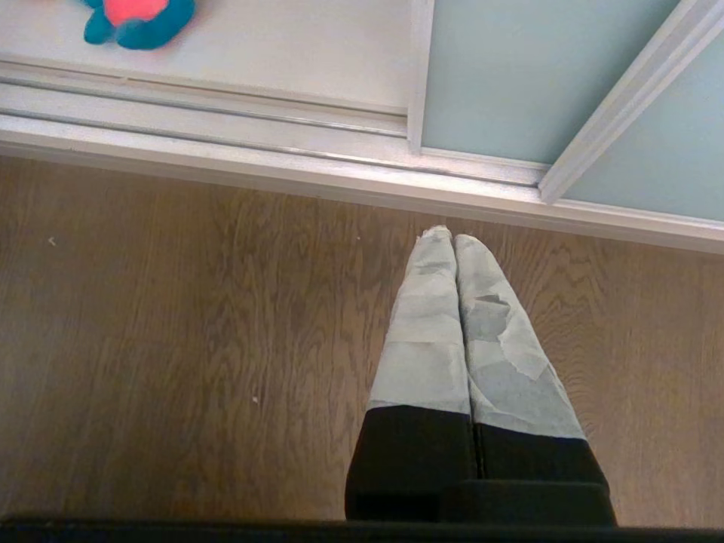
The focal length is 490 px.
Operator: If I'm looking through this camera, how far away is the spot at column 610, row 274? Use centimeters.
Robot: It's 58.0 centimeters away.
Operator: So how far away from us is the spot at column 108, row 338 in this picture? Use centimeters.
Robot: It's roughly 61.2 centimeters from the lens.
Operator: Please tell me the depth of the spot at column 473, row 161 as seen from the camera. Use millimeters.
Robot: I'd say 547 millimeters.
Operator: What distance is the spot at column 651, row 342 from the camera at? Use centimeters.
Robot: Its depth is about 56.4 centimeters.
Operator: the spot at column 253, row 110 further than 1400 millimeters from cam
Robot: no
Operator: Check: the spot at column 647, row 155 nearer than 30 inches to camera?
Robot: yes
